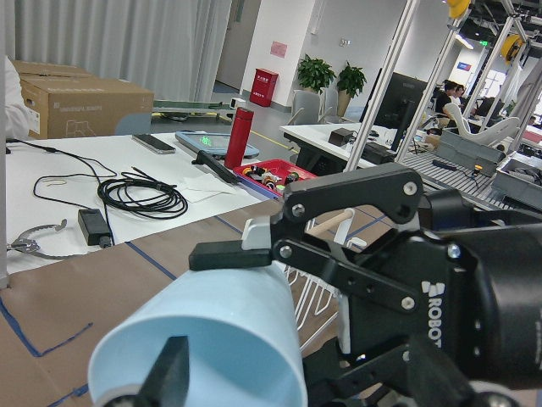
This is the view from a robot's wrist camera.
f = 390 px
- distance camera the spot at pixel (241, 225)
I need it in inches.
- The spot at pixel (241, 225) is at a depth of 36.1 in.
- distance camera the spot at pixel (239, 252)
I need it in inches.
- The spot at pixel (239, 252) is at a depth of 7.7 in.
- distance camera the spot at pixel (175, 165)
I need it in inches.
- The spot at pixel (175, 165) is at a depth of 52.2 in.
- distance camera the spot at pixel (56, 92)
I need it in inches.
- The spot at pixel (56, 92) is at a depth of 99.4 in.
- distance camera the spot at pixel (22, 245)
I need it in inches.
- The spot at pixel (22, 245) is at a depth of 29.0 in.
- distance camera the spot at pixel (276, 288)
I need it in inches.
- The spot at pixel (276, 288) is at a depth of 7.6 in.
